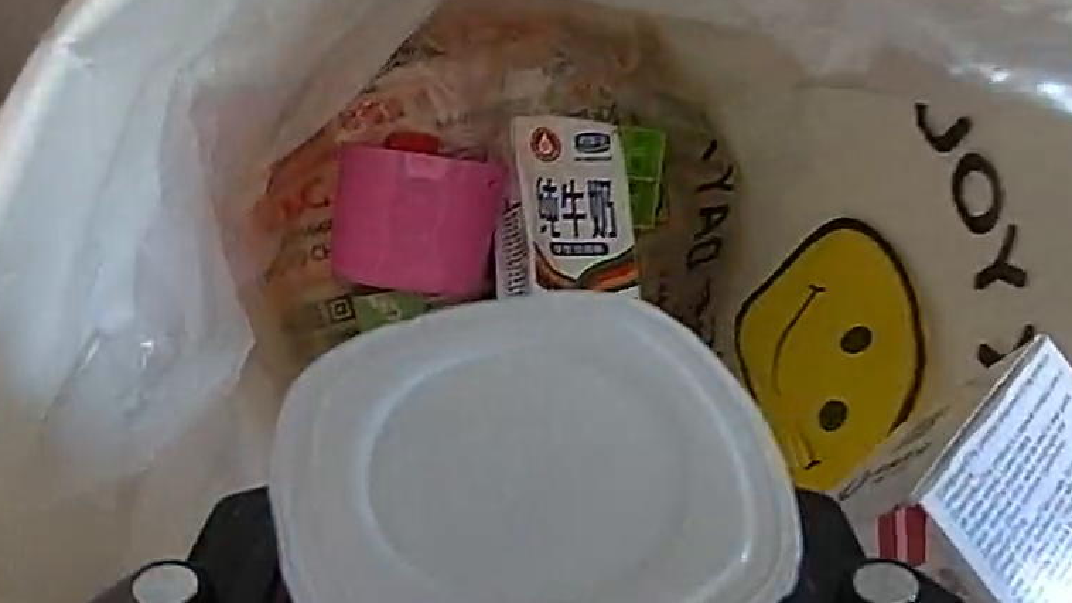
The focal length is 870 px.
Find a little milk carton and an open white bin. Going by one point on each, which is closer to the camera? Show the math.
Little milk carton: at (576, 210), depth ≈ 34.7 cm
Open white bin: at (17, 288), depth ≈ 10.0 cm
Depths: 10.0 < 34.7
Answer: open white bin
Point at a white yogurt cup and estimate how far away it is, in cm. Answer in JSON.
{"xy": [533, 528], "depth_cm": 7.0}
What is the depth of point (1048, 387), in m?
0.117
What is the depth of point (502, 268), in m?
0.351
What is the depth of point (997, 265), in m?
0.220
